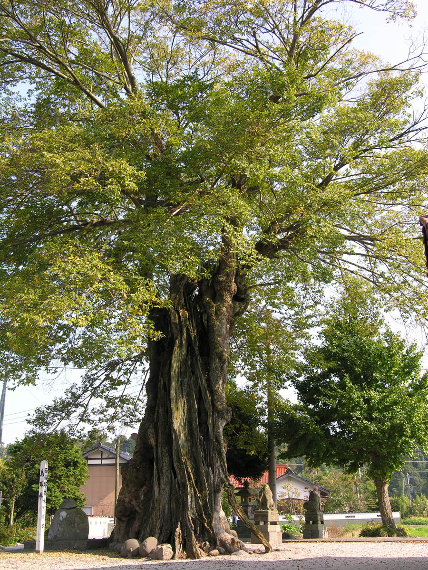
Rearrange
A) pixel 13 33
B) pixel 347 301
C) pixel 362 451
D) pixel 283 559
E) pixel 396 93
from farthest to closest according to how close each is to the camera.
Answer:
pixel 362 451
pixel 347 301
pixel 396 93
pixel 13 33
pixel 283 559

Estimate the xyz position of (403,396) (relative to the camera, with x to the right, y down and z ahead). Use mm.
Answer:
(6824, 4033, 16891)

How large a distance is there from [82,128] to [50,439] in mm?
8185

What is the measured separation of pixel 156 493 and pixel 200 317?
13.6 feet

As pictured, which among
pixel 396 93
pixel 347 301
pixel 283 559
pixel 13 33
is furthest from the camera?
pixel 347 301

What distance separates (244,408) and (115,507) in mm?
6206

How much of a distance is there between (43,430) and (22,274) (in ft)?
20.0

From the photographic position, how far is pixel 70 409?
1340 cm

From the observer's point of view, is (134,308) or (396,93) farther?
(396,93)

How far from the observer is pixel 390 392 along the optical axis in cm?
1698

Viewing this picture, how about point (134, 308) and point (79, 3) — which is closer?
point (134, 308)

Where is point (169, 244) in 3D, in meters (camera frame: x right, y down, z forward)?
(-0.85, -0.77, 9.00)

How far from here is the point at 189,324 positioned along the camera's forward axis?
11.2 meters

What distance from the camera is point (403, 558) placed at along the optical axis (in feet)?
26.5

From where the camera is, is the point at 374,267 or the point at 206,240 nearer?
the point at 206,240

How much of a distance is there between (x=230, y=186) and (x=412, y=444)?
11600 millimetres

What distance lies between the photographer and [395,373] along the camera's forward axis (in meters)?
17.6

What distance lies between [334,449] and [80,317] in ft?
43.0

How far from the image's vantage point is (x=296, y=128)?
10.0m

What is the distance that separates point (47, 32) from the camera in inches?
398

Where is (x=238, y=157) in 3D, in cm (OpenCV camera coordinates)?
(49, -258, 949)

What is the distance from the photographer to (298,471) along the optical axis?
248 ft

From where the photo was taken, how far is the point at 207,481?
938cm
